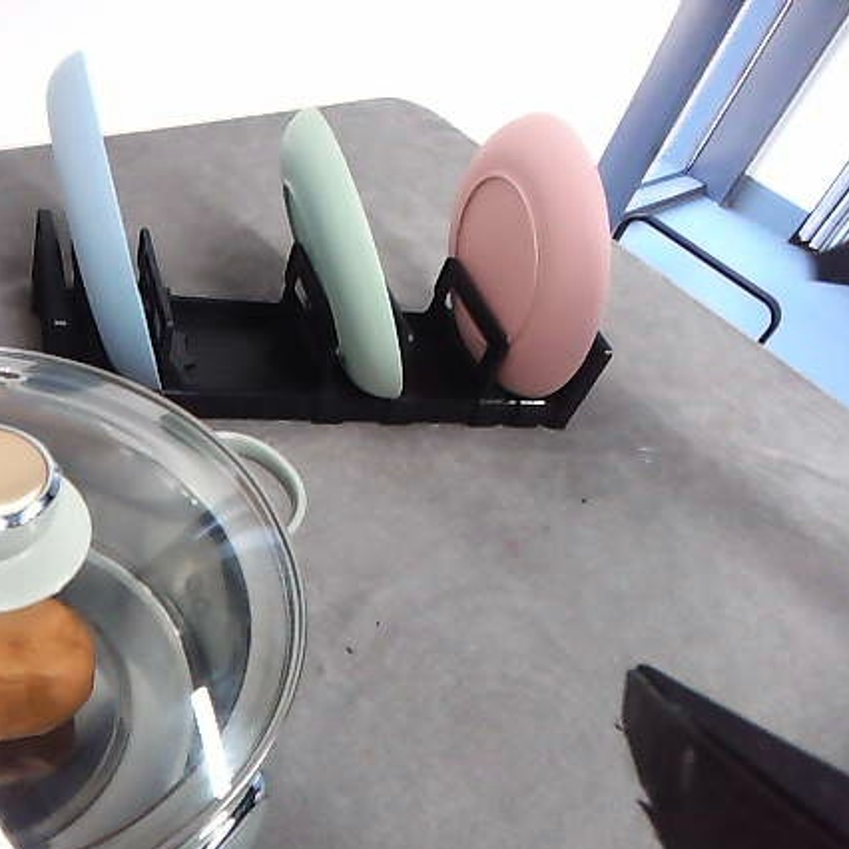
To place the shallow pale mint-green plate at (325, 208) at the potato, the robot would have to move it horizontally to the left in the image.
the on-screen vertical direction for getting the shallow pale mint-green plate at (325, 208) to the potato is down
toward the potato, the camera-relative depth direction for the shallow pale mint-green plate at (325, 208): closer
